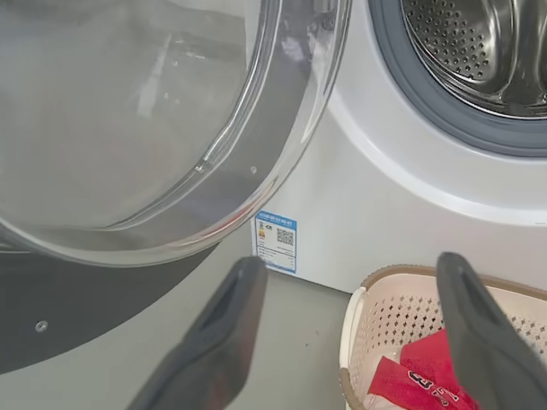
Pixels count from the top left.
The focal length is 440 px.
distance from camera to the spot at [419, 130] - 460 millimeters
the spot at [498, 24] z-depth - 652 millimeters
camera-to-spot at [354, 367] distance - 448 millimeters
